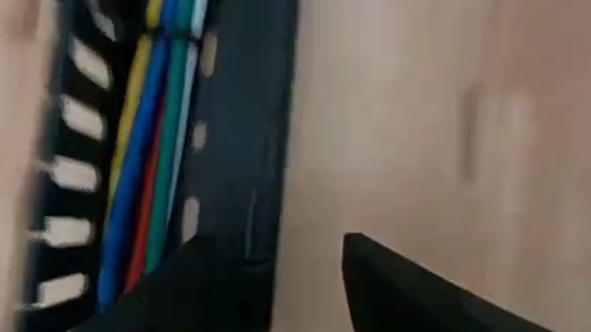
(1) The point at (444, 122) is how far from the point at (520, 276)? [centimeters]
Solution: 4.9
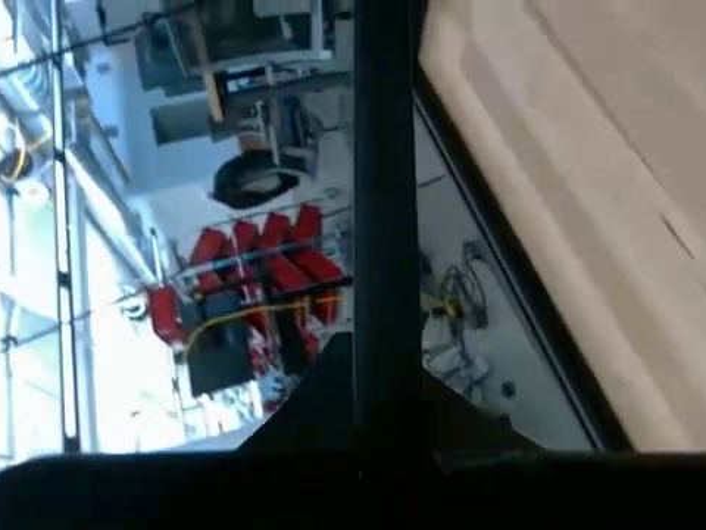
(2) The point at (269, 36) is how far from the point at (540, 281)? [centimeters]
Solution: 215.2
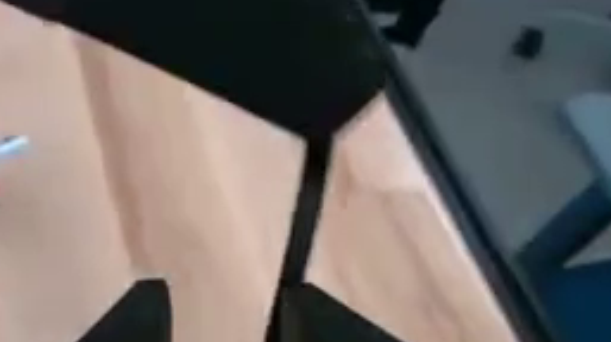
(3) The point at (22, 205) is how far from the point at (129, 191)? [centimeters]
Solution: 4.0
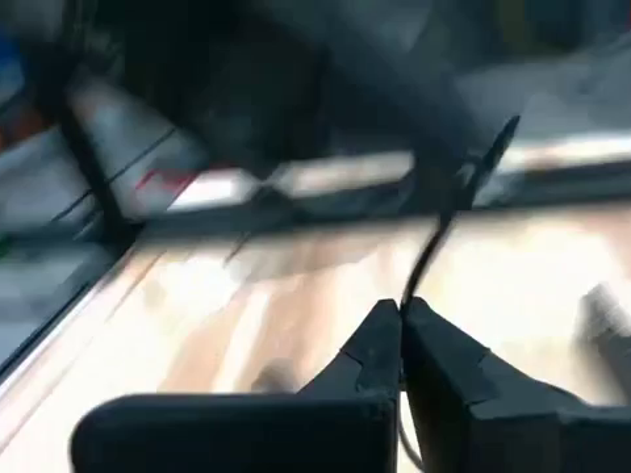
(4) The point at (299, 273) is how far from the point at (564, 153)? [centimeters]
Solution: 33.0
